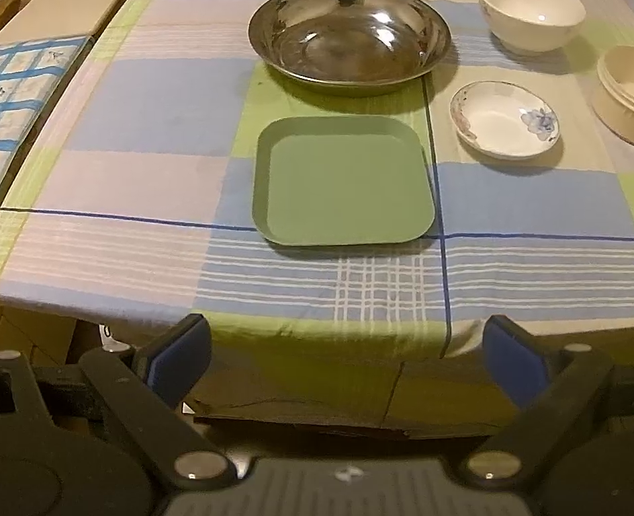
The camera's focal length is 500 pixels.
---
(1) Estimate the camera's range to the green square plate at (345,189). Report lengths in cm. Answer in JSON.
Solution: {"estimate_cm": 40.2}
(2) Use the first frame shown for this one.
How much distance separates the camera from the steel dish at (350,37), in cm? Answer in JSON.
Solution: {"estimate_cm": 52.1}
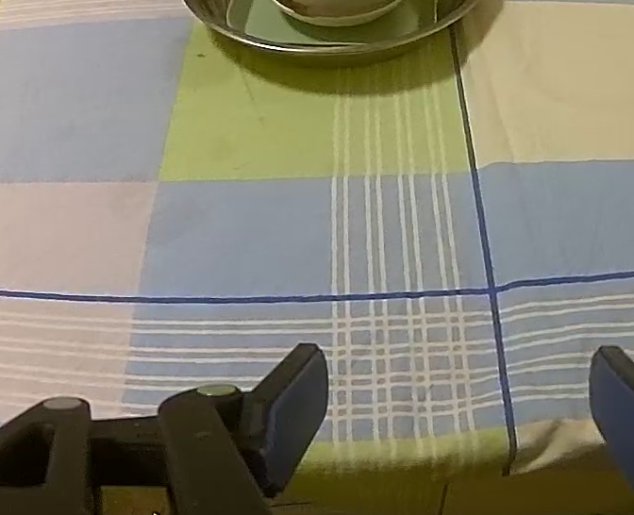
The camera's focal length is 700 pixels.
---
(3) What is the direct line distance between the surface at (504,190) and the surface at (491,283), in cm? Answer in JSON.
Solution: {"estimate_cm": 5.7}
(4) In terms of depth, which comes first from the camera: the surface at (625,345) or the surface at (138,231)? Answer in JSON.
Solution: {"estimate": "surface at (625,345)"}
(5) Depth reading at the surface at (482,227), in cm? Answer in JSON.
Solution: {"estimate_cm": 35.6}
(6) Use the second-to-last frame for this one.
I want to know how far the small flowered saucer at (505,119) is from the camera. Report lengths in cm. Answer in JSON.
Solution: {"estimate_cm": 44.1}
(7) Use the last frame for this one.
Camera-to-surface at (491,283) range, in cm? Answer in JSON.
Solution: {"estimate_cm": 33.8}
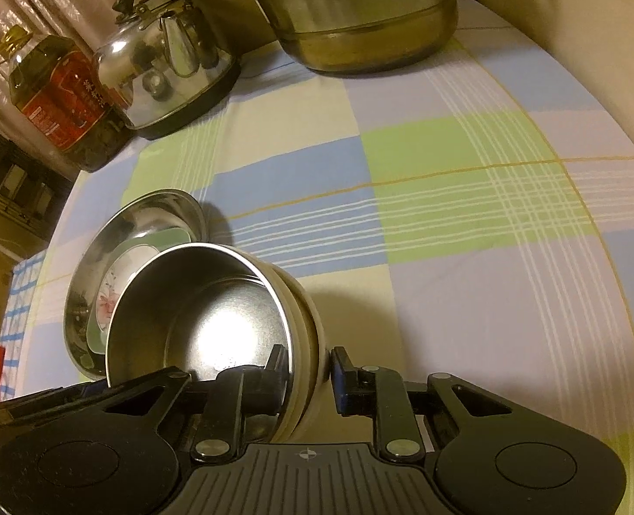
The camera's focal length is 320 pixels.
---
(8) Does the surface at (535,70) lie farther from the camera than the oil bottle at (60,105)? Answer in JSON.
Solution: {"estimate": false}
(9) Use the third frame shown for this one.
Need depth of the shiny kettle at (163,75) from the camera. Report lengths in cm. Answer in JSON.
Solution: {"estimate_cm": 38.3}
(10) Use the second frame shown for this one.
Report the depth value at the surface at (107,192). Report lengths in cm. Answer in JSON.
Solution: {"estimate_cm": 39.2}
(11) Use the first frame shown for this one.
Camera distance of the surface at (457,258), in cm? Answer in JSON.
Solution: {"estimate_cm": 36.4}
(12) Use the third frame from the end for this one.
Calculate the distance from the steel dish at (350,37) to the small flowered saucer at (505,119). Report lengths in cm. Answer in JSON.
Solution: {"estimate_cm": 20.1}
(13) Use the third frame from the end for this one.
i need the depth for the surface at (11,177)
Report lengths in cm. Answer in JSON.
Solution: {"estimate_cm": 84.0}
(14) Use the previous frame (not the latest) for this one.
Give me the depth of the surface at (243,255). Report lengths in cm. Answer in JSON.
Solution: {"estimate_cm": 36.1}
